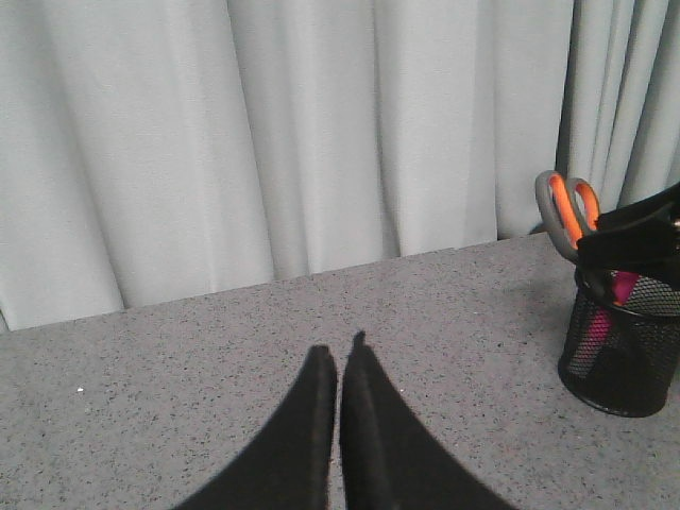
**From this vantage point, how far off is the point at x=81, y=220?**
Approx. 49.4 cm

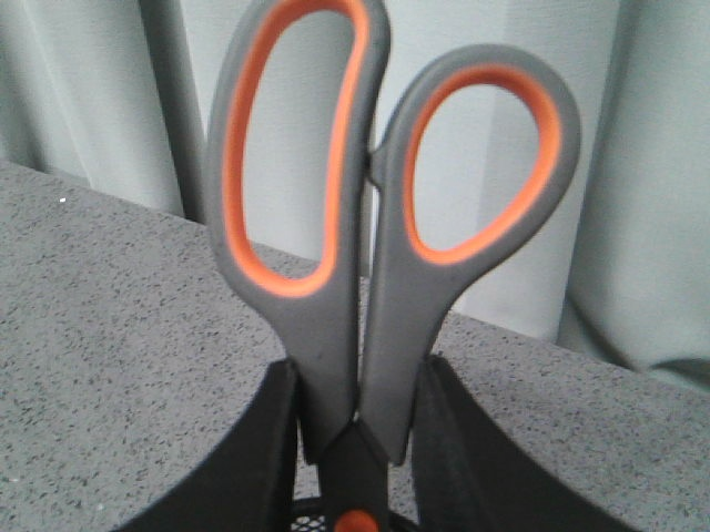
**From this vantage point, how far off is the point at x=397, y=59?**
Approx. 28.6 cm

